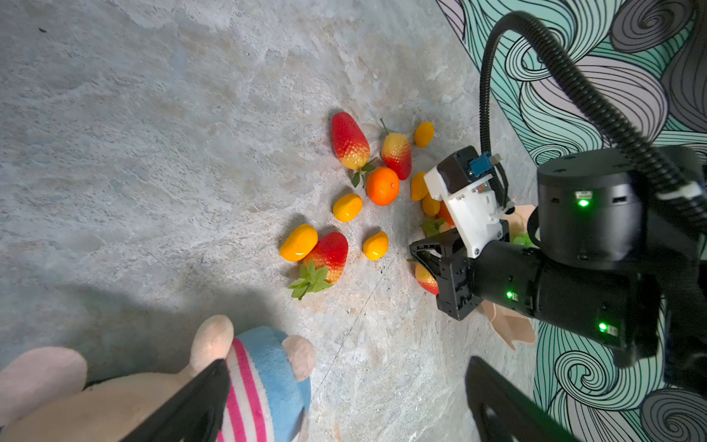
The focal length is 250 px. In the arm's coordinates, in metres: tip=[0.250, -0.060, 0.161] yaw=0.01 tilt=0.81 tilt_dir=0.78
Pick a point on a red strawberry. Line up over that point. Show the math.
Red strawberry: at (352, 149)
Spot straight below the gripper: (242, 297)
Offset right in the picture ≈ 0.097 m
Offset up in the picture ≈ 0.136 m
Picture right, in the arm's axes = (cos(yaw), sin(yaw)) = (cos(0.01), sin(0.01)) = (1.000, 0.010)
Picture up, in the arm's axes = (-sin(yaw), cos(yaw)) = (-0.010, 1.000)
Move = offset right * picture right + offset up * picture up = 0.097 * (1.000, 0.010) + 0.136 * (-0.010, 1.000) = (0.096, 0.137) m
New position = tip + move = (0.250, -0.060) + (0.096, 0.137) = (0.346, 0.077) m
Length of the move = sqrt(0.096^2 + 0.137^2) = 0.167 m
Already lined up (within 0.02 m)? 0.167 >= 0.02, so no
